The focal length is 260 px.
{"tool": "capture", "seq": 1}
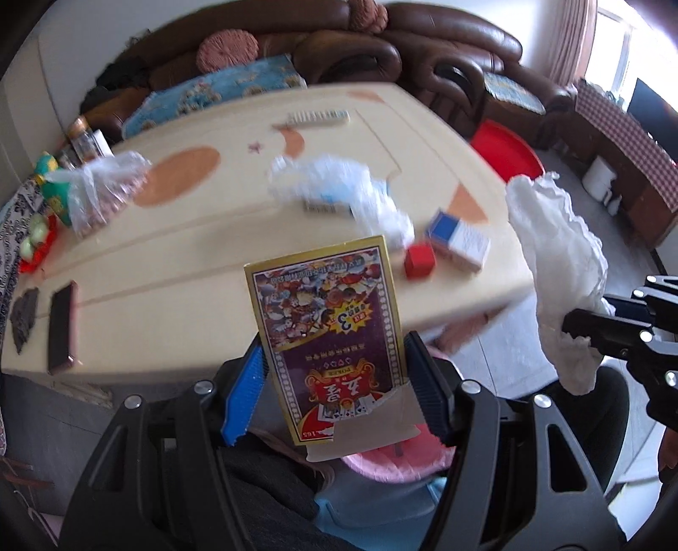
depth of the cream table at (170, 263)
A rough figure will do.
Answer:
about 308 mm
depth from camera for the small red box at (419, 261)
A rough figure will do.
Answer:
about 274 mm
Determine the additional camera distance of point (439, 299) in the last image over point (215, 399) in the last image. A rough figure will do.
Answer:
about 212 mm
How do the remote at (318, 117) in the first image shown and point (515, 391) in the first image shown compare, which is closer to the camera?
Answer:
the remote at (318, 117) in the first image shown
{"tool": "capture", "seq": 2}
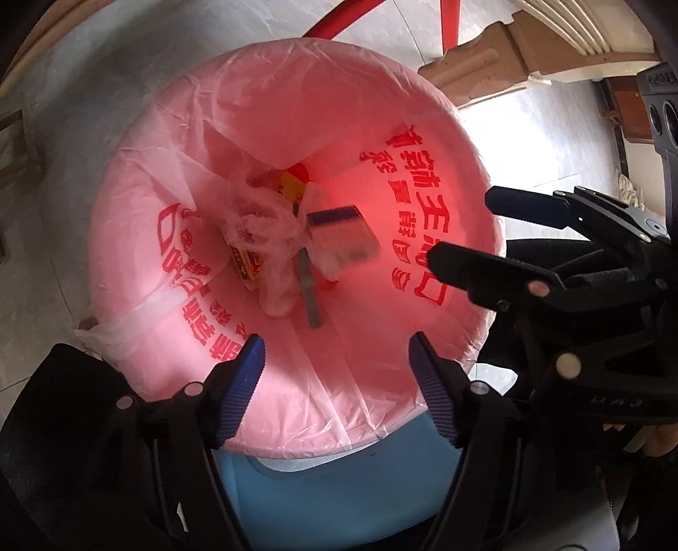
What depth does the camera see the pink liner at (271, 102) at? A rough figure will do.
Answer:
about 130 mm
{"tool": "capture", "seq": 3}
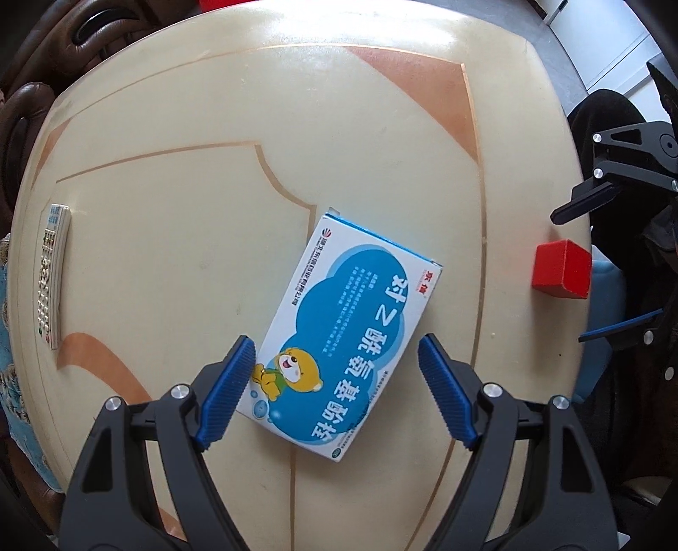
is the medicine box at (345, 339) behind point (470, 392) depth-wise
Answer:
yes
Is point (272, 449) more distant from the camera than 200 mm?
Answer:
no
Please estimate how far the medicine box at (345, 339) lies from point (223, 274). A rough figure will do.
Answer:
about 78 mm
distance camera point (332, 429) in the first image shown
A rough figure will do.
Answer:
about 105 mm
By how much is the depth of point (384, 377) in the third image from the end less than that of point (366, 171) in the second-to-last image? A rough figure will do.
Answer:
131 mm
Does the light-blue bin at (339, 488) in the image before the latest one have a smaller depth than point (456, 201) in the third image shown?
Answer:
no
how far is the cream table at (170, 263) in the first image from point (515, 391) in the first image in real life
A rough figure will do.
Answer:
about 929 mm
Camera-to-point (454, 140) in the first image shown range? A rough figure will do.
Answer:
about 492 mm
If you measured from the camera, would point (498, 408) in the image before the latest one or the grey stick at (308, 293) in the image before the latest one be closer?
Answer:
point (498, 408) in the image before the latest one
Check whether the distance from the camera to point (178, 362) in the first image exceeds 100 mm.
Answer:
yes
